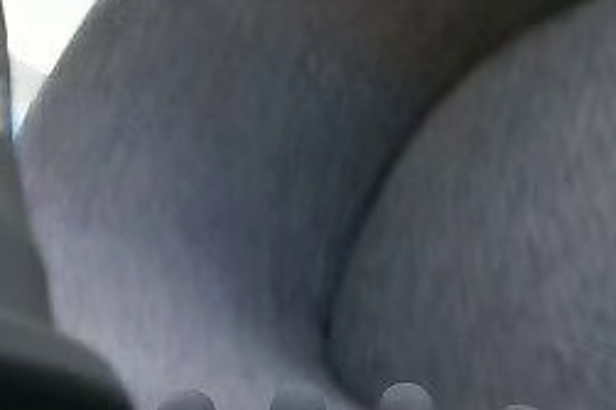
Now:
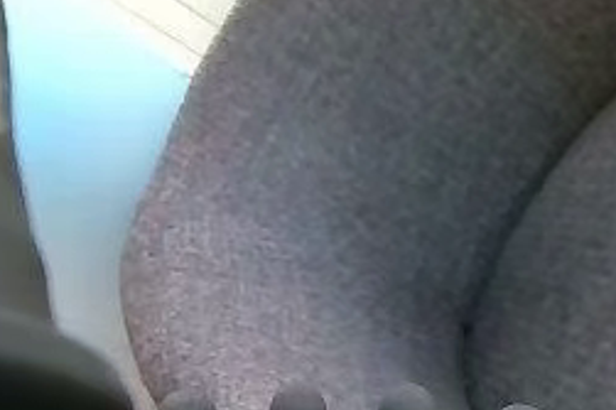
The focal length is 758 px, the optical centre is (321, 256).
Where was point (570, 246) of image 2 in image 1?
[412, 230]
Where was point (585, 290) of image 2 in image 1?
[431, 261]
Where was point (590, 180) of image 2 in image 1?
[421, 175]
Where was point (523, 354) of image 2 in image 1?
[384, 330]
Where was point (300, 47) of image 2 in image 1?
[140, 75]
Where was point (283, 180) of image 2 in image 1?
[133, 199]
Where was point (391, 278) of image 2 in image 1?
[251, 285]
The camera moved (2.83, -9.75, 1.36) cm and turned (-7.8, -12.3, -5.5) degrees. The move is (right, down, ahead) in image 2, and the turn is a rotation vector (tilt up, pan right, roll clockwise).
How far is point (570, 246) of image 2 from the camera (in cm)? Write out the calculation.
Match in image 1: (412, 230)
Lens distortion: small
Corrected for the turn = (412, 230) rotated by (7.8, 12.3, 5.5) degrees = (594, 139)
Parallax in y = 139 - 246 = -107 px
Pixels from centre = 139 - 256 = -117 px
Depth = (focal length * move down - pixels from centre * move ahead) / parallax = (758 * (-9.75) - (-117) * 1.36) / (-107) = (-7390.5 - (-159.12)) / (-107) = -7231.38 / (-107) = 67.6 cm
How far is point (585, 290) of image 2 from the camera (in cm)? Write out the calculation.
Match in image 1: (431, 261)
Lens distortion: small
Corrected for the turn = (431, 261) rotated by (7.8, 12.3, 5.5) degrees = (611, 174)
Parallax in y = 174 - 290 = -116 px
Pixels from centre = 174 - 256 = -82 px
Depth = (focal length * move down - pixels from centre * move ahead) / parallax = (758 * (-9.75) - (-82) * 1.36) / (-116) = (-7390.5 - (-111.52)) / (-116) = -7278.98 / (-116) = 62.7 cm
